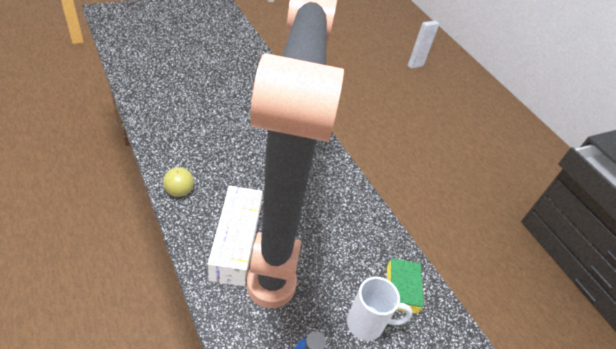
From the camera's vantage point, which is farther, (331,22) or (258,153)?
(258,153)

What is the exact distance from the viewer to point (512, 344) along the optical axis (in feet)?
6.292

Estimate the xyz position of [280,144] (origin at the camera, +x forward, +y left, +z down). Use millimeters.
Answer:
(495, 31, -33)

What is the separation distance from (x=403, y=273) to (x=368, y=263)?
0.267 feet

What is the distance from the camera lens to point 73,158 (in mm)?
2269

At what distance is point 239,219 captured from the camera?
37.17 inches

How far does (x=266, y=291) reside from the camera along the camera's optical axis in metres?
0.875

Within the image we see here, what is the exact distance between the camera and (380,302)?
889mm

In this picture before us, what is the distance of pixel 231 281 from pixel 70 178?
1.633 m

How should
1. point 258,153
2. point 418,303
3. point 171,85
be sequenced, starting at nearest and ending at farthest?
1. point 418,303
2. point 258,153
3. point 171,85

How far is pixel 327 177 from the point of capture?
1.154 m

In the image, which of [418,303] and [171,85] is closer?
[418,303]

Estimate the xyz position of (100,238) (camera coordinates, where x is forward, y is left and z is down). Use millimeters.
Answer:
(1984, 910, 282)

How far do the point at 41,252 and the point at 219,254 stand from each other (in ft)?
4.600

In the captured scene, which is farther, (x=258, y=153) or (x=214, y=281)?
(x=258, y=153)

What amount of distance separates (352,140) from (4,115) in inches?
74.64

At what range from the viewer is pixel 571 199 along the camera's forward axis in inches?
82.14

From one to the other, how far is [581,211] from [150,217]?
1.970 m

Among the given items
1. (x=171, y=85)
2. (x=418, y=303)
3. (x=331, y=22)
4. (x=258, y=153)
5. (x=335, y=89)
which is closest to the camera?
(x=335, y=89)

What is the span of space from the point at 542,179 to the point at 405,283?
210.1 centimetres

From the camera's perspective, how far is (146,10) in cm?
157.4

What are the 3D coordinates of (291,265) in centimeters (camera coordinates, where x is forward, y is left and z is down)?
(80.4, 2.9, 16.2)

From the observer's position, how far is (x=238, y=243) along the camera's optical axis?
35.63 inches
